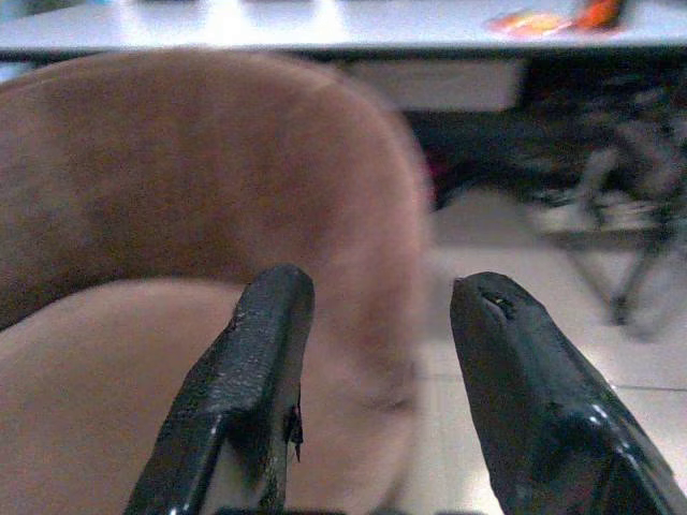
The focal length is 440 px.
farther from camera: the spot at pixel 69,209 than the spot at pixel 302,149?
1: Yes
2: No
1
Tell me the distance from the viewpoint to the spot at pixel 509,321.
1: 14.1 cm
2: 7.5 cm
2
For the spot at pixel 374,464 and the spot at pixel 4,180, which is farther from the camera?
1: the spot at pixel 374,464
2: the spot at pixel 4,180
2
